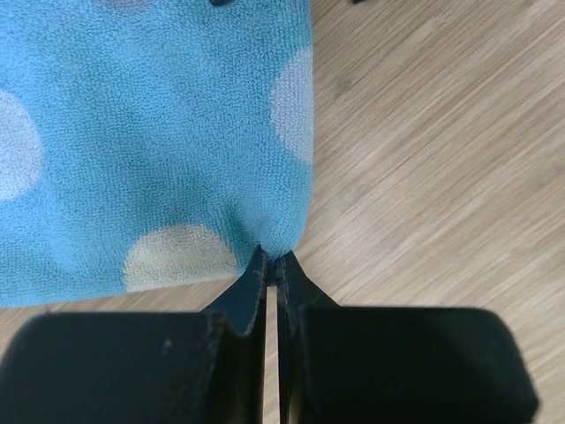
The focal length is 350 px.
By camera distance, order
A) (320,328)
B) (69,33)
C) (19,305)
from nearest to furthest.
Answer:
(320,328) < (69,33) < (19,305)

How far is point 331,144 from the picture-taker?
0.150m

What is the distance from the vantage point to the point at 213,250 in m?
0.155

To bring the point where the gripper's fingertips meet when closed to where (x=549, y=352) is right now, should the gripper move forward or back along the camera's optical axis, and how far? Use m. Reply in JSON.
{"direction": "forward", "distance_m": 0.029}

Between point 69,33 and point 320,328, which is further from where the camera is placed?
point 69,33

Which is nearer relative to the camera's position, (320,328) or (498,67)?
(320,328)

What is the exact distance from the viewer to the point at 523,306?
0.563 feet

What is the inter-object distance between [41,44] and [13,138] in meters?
0.039

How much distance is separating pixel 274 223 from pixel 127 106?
3.04 inches

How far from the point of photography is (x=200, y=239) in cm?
15.5

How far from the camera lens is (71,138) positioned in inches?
5.59

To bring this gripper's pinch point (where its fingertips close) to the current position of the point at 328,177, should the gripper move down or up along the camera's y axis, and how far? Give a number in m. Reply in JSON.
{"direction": "up", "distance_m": 0.034}

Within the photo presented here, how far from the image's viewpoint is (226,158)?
0.145 meters

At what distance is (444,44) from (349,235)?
0.293 ft

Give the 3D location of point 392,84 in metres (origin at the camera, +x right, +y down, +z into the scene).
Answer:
(0.046, -0.054, 0.145)

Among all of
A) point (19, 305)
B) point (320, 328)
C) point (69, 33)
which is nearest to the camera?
point (320, 328)

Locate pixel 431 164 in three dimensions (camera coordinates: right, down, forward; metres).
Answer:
(0.066, -0.022, 0.153)

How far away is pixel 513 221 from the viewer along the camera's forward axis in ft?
0.528

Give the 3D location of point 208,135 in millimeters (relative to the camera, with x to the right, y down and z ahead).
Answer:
(-31, -33, 144)

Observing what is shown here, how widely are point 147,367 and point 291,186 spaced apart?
0.354 ft

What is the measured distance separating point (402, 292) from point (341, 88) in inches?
3.93

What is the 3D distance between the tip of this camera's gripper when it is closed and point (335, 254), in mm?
31

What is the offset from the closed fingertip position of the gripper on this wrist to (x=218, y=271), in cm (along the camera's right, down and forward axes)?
(-2.6, 0.8, 0.9)

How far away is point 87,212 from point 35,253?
0.032 m

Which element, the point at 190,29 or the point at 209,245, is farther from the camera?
the point at 209,245

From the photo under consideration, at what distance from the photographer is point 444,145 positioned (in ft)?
0.497

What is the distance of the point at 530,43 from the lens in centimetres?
14.2
